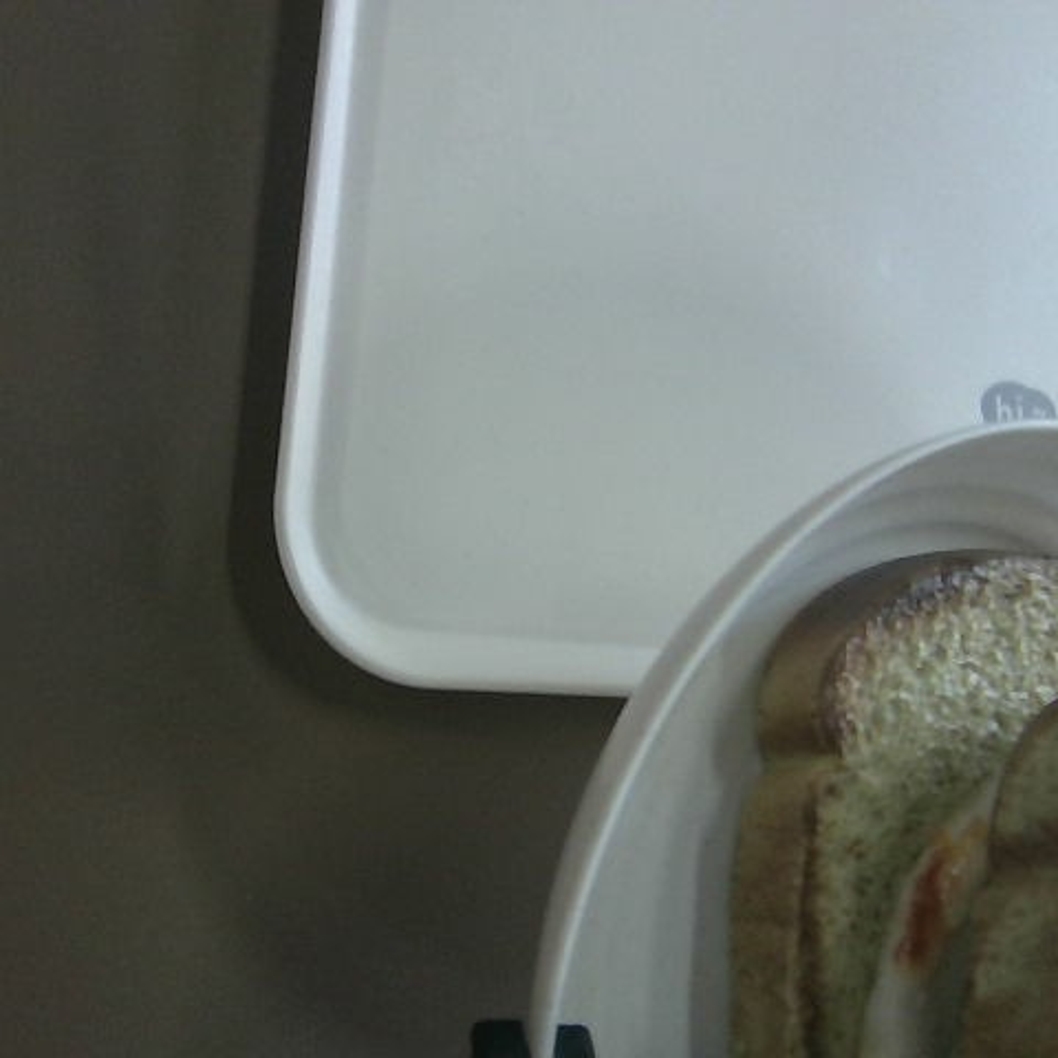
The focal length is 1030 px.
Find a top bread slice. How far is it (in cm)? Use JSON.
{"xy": [907, 682], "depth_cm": 17.1}
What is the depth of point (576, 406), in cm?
23.5
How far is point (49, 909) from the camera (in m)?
0.195
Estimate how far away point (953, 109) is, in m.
0.277
